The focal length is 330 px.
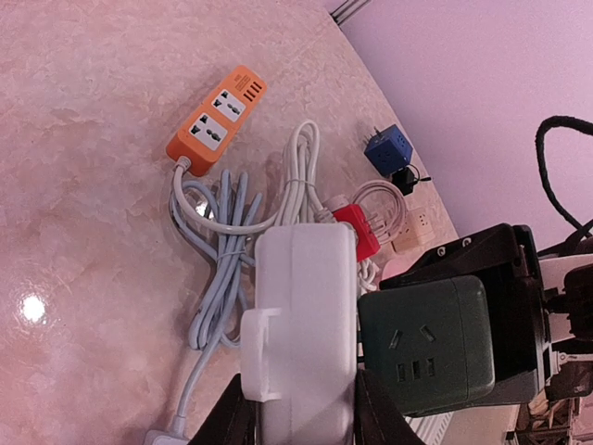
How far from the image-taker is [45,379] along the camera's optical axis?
0.173 m

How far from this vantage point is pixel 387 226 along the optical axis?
437mm

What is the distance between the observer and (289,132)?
1.445ft

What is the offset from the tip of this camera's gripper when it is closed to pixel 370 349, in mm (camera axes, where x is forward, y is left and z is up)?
(29, -28, 0)

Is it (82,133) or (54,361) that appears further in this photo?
(82,133)

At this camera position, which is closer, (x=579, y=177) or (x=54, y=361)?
(x=54, y=361)

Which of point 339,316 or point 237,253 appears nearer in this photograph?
point 339,316

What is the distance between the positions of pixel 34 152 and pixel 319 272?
27.2 centimetres

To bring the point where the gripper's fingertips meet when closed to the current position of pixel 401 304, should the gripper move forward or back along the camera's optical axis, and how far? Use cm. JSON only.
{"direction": "forward", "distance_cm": 3.1}

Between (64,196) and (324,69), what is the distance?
50.1 centimetres

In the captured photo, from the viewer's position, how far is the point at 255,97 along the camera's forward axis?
37.0 centimetres

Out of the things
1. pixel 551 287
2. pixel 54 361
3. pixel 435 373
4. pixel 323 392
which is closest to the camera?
pixel 323 392

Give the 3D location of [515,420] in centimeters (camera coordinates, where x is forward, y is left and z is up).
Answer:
(76.2, -71.1, -64.3)

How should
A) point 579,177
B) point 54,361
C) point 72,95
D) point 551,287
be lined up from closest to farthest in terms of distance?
point 551,287 < point 54,361 < point 72,95 < point 579,177

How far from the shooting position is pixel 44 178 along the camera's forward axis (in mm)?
216

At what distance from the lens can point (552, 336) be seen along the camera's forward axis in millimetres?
146

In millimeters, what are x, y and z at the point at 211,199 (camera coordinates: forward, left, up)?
(293, 78, 21)

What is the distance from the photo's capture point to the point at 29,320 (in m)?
0.180

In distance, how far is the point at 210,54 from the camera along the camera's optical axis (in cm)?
38.7

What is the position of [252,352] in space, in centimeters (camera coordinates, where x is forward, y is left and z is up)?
(8.0, 1.2, -3.4)

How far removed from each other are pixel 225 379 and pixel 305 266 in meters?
0.233

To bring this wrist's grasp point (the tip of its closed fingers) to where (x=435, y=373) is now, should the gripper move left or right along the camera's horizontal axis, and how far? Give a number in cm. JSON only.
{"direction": "right", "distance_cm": 5.5}

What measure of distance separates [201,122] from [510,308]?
0.302 metres

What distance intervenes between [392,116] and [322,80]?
22.8cm

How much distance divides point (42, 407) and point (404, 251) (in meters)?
0.538

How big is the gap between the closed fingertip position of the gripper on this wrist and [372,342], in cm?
4.1

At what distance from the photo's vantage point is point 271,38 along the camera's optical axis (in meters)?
0.493
